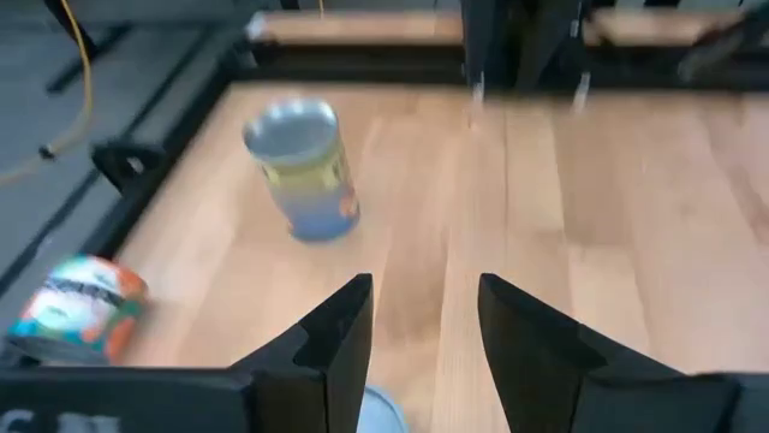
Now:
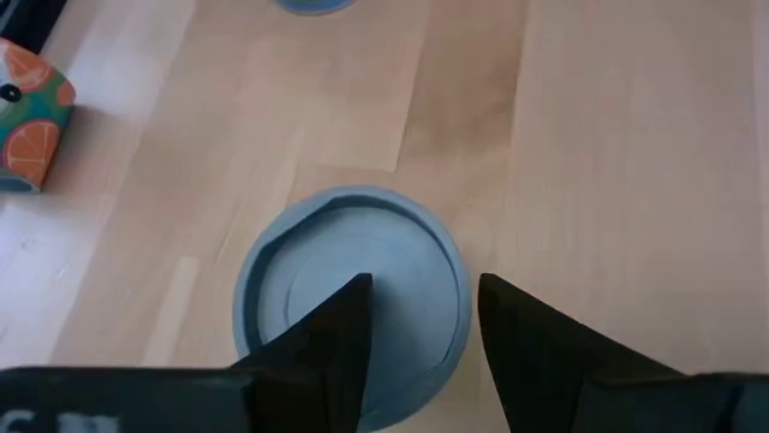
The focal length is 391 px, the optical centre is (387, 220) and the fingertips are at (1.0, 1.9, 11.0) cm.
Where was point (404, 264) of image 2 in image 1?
[375, 430]
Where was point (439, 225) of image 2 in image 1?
[394, 400]
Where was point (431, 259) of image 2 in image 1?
[389, 424]
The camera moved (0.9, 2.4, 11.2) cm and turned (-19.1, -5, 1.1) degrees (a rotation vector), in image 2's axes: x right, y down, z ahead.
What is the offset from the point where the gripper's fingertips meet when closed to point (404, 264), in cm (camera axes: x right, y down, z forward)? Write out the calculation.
Same point in image 1: (375, 430)
Lens distortion: small, but the shift is too small to rely on once the turn is undone
Depth by eye ≈ 10.9 cm
Right of the camera = (x - centre x) × depth / focal length = (404 - 387) × 10.9 / 391 = 0.5 cm
Down from the camera = (y - centre y) × depth / focal length = (264 - 220) × 10.9 / 391 = 1.2 cm
Offset = (right, down, depth) - fingertips = (0.5, 1.2, 10.9) - (1.0, 1.9, 11.0) = (-0.5, -0.7, -0.1) cm
Between the fingers? yes
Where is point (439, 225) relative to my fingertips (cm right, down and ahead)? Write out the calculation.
Same point in image 1: (394, 400)
Lens distortion: small, but the shift is too small to rely on once the turn is undone
Depth by eye ≈ 10.5 cm
Right of the camera = (x - centre x) × depth / focal length = (439 - 387) × 10.5 / 391 = 1.4 cm
Down from the camera = (y - centre y) × depth / focal length = (225 - 220) × 10.5 / 391 = 0.1 cm
Offset = (right, down, depth) - fingertips = (1.4, 0.1, 10.5) - (1.0, 1.9, 11.0) = (0.4, -1.8, -0.5) cm
Between the fingers? no
